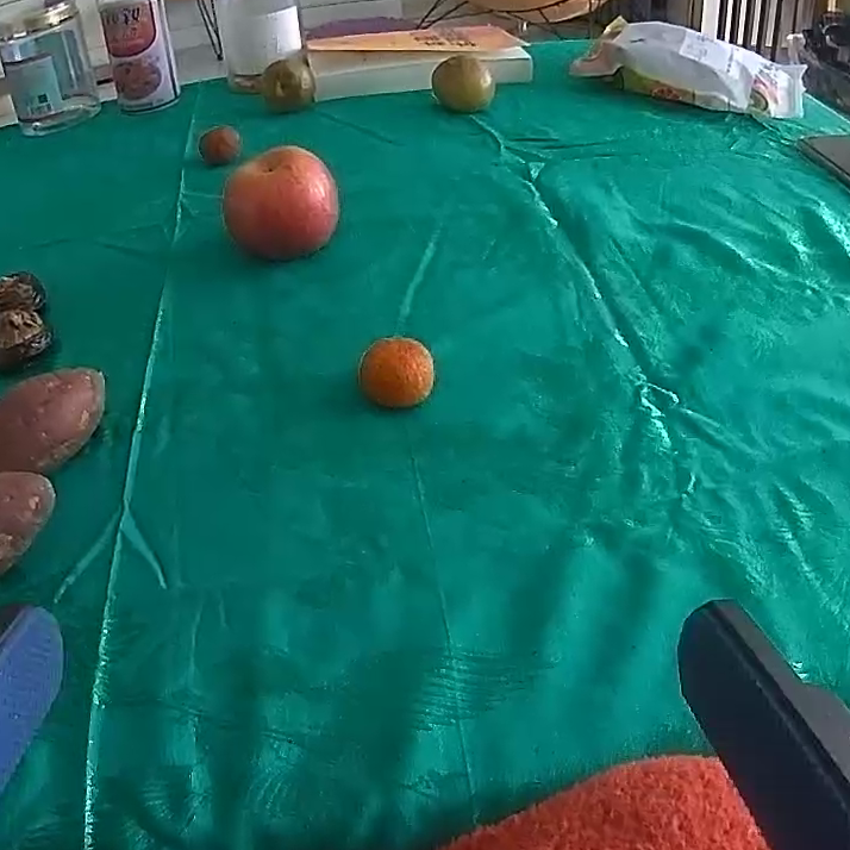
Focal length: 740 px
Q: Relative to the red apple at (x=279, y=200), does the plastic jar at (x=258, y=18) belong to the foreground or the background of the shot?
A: The background
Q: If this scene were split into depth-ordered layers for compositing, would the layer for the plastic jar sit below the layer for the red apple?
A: Yes
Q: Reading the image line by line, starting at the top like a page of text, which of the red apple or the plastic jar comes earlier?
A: The plastic jar
